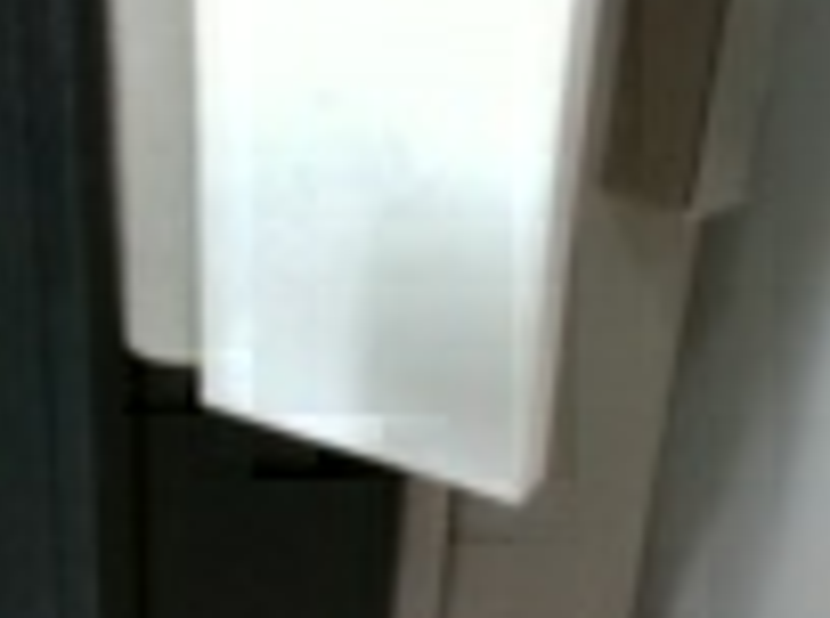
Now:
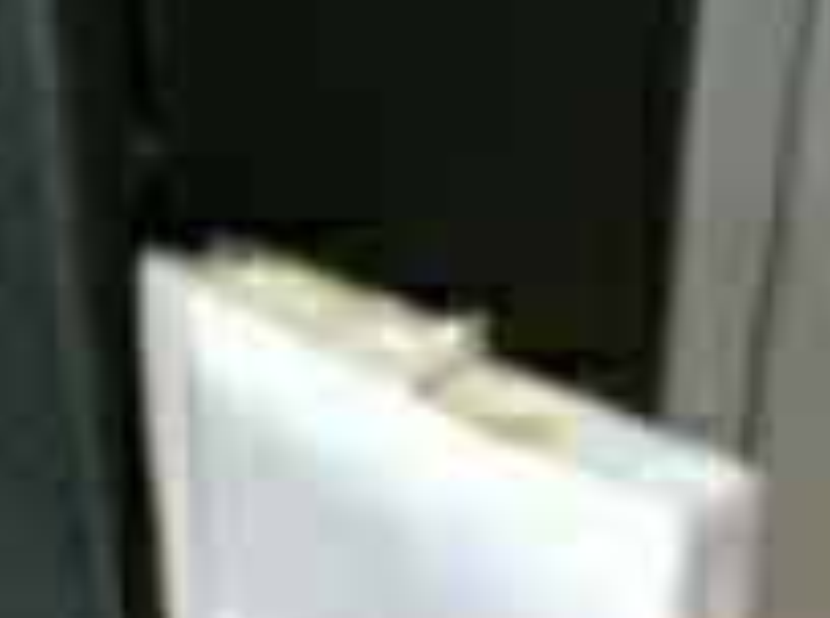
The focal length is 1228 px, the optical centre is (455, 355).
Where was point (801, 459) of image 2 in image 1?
hidden
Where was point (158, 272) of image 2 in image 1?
out of view
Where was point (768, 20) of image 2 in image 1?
out of view
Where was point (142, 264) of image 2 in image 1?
out of view
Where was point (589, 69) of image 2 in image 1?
out of view
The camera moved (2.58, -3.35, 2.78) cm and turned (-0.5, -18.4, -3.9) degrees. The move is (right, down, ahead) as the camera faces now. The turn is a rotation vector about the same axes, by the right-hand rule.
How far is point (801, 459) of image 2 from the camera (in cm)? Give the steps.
In image 1: hidden, so can't triangulate
Depth ≈ 11.1 cm
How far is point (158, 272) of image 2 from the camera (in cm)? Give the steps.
In image 1: out of view, so can't triangulate
Depth ≈ 7.0 cm
